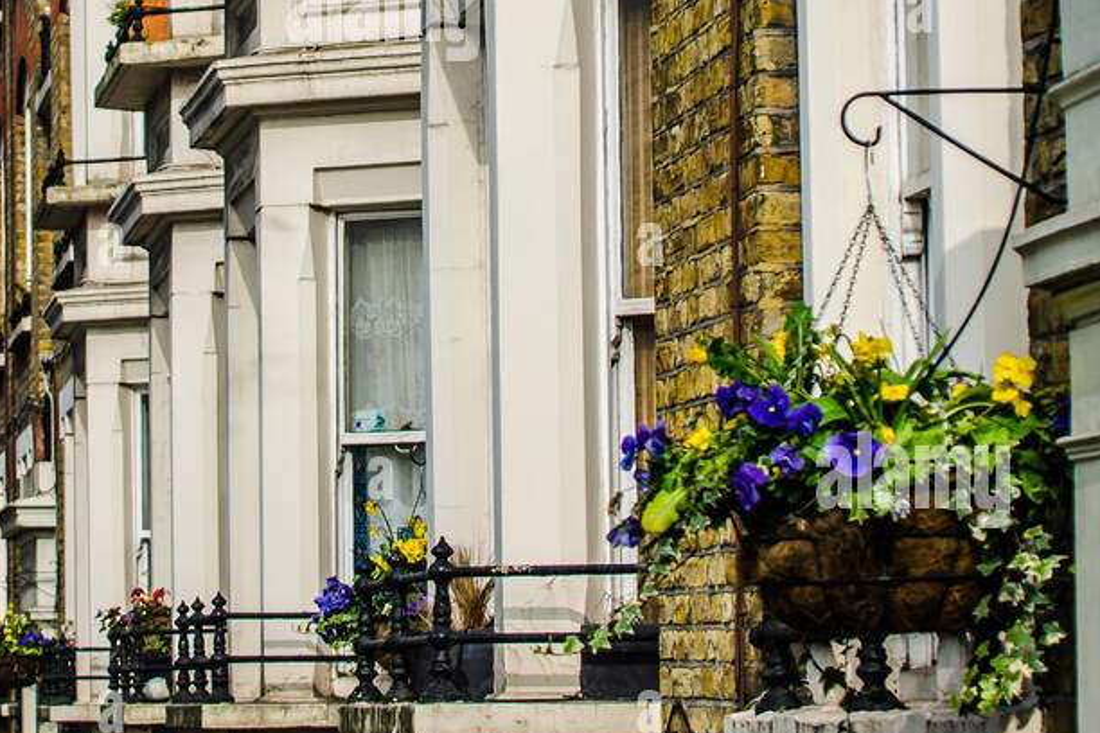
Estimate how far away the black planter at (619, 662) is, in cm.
953.9
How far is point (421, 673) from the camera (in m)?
10.05
